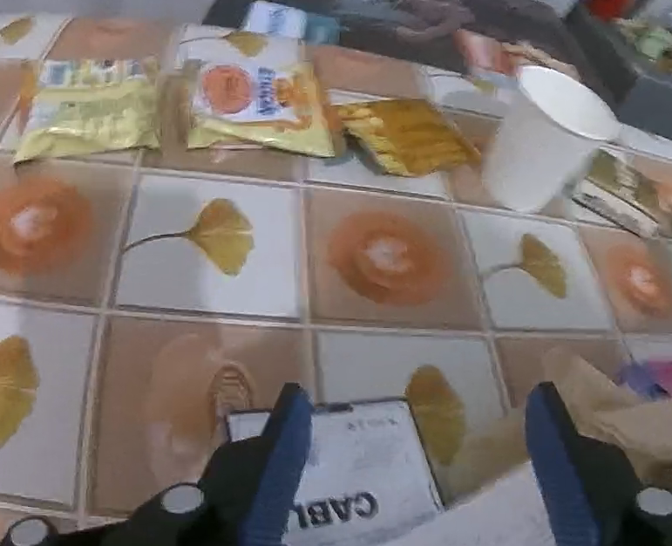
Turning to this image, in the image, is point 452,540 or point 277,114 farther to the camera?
point 277,114

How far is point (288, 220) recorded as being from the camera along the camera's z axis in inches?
11.62

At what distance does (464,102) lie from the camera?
402mm

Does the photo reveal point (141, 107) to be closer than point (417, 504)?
No

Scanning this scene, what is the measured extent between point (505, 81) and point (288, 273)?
43.5cm

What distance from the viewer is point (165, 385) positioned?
0.729ft

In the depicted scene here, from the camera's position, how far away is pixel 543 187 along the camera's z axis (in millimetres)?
331

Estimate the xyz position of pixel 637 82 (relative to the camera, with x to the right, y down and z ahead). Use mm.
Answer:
(543, -355, 830)

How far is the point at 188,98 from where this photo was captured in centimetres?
31.1

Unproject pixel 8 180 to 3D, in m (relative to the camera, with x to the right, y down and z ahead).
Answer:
(-0.188, -0.051, 0.261)

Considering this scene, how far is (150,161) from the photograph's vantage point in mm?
296

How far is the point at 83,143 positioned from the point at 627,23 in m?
1.118

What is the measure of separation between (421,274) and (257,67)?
175 mm

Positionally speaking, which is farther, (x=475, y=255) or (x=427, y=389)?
(x=475, y=255)

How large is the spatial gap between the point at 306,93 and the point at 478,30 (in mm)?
428

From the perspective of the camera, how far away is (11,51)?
1.070 ft

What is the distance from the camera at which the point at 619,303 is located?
1.061 ft

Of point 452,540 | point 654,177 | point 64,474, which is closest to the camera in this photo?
point 452,540

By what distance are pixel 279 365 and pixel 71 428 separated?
3.87 inches

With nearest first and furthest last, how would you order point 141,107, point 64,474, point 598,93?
point 64,474, point 141,107, point 598,93

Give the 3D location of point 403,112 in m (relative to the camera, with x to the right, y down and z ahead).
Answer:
(0.044, -0.108, 0.351)

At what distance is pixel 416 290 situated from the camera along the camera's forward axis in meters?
0.287
